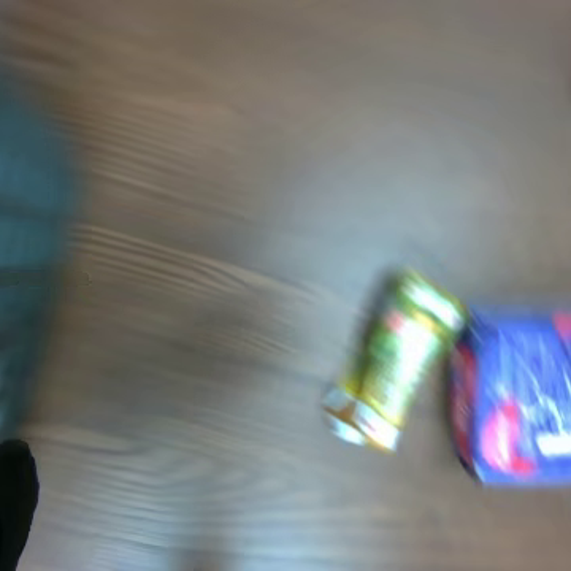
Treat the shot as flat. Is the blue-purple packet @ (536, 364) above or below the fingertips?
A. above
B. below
A
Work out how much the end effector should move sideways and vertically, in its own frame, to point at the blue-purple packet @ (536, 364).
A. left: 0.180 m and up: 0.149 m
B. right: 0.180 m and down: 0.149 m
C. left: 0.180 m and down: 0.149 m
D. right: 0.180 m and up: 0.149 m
B
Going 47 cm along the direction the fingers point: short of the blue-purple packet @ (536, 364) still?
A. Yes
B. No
B
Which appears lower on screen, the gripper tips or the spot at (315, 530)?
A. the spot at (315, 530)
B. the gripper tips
A
